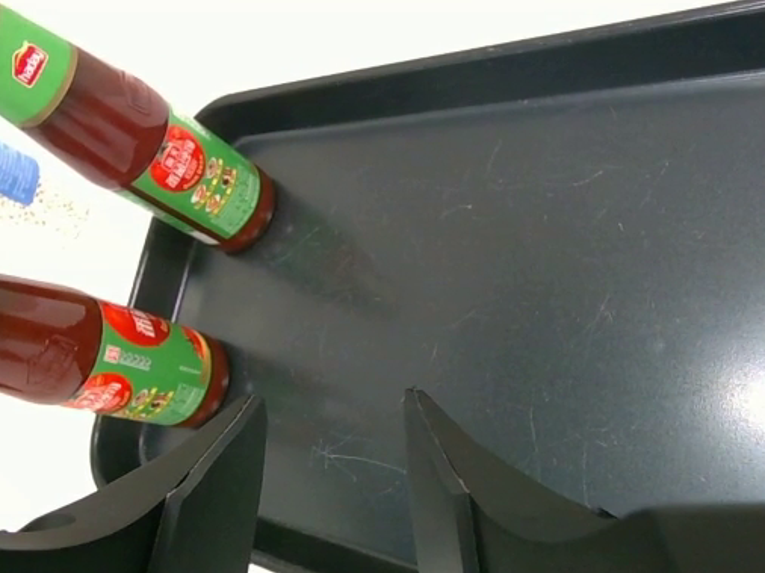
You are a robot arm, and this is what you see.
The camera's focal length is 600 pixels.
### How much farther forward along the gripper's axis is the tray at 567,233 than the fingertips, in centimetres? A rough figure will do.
Approximately 11cm

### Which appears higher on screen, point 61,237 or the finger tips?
Point 61,237

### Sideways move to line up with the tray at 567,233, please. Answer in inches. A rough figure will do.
Right by 4in

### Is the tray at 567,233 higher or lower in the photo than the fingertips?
Higher

